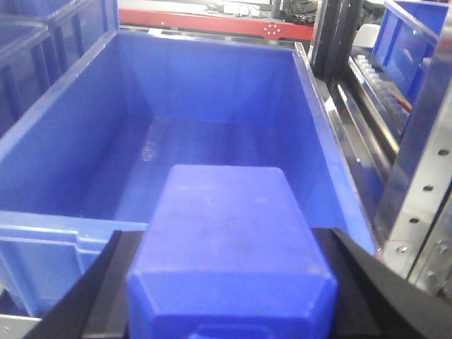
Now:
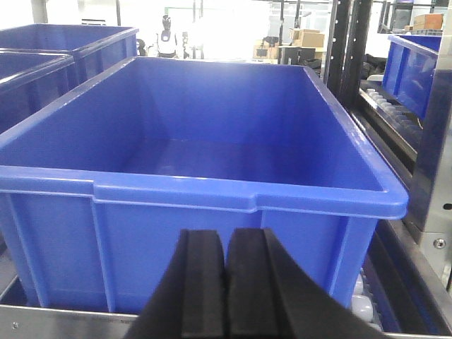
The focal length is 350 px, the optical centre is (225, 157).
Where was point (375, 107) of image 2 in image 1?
[361, 82]
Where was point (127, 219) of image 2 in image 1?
hidden
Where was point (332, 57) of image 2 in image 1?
[325, 23]
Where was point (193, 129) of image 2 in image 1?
[177, 108]
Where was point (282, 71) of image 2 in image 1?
[270, 54]
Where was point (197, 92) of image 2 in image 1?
[181, 71]
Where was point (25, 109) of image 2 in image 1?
[2, 99]
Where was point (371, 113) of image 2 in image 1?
[357, 87]
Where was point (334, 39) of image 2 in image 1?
[328, 4]
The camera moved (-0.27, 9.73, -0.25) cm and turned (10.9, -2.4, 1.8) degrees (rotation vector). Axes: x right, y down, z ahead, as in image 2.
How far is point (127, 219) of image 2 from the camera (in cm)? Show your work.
Match in image 1: hidden, so can't triangulate
Depth by eye ≈ 28.9 cm
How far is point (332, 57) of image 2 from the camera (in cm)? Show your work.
Match in image 1: (325, 23)
Lens distortion: small
With the camera's turn undone = (325, 23) rotated by (-10.9, 2.4, -1.8) degrees = (332, 91)
Shift in y = 91 - 57 = 34 px
Pixels from centre = 91 - 157 = -66 px
Depth = (focal length × move down - pixels from centre × move ahead) / shift = (350 × 9.73 - (-66) × (-0.25)) / 34 = (3405.5 - 16.5) / 34 = 3389 / 34 = 99.7 cm
